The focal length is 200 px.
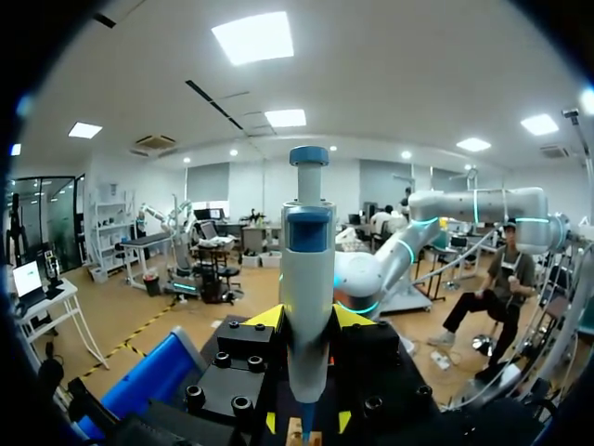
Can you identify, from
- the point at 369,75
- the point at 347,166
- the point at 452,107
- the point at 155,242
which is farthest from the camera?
the point at 347,166

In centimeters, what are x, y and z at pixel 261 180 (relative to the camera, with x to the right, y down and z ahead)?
(-124.9, -143.2, 523.0)

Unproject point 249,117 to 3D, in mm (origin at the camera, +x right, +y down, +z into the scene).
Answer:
(-899, -1805, 2626)

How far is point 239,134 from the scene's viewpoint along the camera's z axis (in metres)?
3.317

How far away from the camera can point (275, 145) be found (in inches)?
154.63

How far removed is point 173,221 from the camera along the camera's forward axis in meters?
2.660

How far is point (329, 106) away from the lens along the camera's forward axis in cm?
237.0

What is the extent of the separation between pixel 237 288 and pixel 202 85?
276.4 cm

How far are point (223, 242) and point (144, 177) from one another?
3.738m

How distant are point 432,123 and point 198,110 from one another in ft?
11.584

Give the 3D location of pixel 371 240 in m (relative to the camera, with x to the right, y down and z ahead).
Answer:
(1.621, 0.190, 4.726)

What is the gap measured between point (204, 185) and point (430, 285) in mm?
6072

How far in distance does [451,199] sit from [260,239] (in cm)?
371.1

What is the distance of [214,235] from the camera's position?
2.537 metres

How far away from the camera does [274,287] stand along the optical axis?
112.62 inches

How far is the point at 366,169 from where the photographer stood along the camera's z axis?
519.0 centimetres

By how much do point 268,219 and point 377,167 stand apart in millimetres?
3406

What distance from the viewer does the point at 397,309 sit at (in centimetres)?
196.5

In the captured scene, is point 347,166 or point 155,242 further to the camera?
point 347,166

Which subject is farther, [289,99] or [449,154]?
[449,154]

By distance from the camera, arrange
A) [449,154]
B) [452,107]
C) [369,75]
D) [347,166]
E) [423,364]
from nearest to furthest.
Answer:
[423,364], [369,75], [452,107], [449,154], [347,166]

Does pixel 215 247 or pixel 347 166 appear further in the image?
pixel 347 166

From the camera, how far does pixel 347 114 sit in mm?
2608
